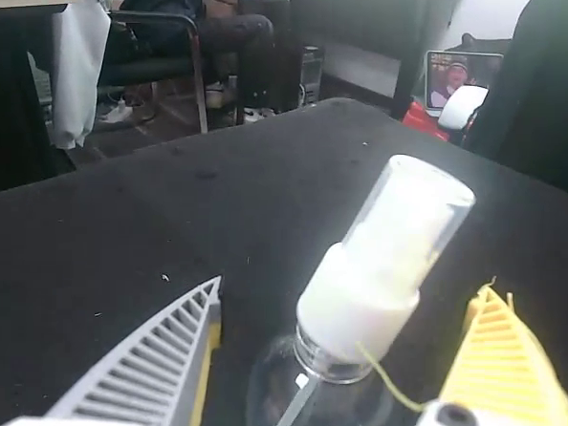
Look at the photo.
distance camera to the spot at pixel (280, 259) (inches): 11.5
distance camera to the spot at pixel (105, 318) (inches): 9.4
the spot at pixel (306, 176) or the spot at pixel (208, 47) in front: spot at pixel (306, 176)
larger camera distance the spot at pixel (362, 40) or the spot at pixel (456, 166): spot at pixel (362, 40)
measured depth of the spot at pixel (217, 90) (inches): 80.7
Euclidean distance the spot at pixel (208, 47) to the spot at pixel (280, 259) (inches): 66.4
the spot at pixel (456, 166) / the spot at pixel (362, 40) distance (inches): 80.4
